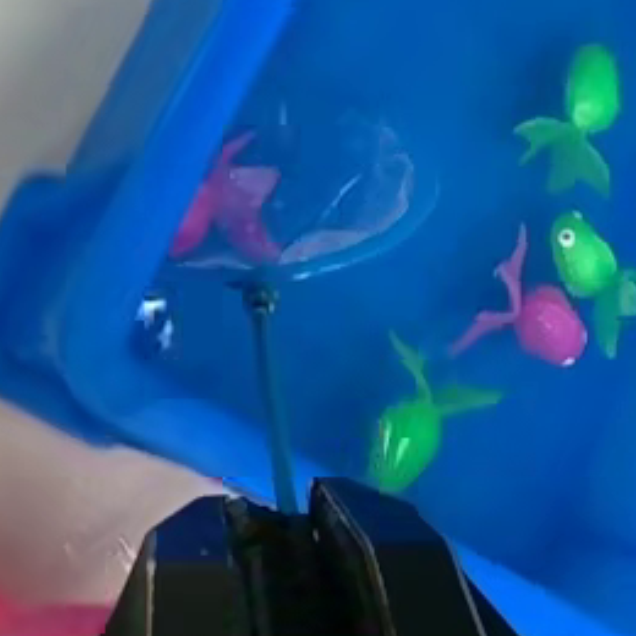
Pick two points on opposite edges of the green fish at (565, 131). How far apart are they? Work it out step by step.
Physical span ≈ 3.5 cm
Edges: (557, 192), (576, 54)
Span in pixels = √((576 - 557)² + (192 - 54)²) = 139 px
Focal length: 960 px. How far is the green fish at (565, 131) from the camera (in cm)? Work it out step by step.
Depth = focal length · physical span / span in pixels = 960 · 3.5 / 139 = 24.2 cm
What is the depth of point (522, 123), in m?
0.241
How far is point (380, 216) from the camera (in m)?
0.223
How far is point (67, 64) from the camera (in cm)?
19.9
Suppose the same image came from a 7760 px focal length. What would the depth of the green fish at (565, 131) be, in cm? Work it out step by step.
Depth = focal length · physical span / span in pixels = 7760 · 3.5 / 139 = 195.4 cm
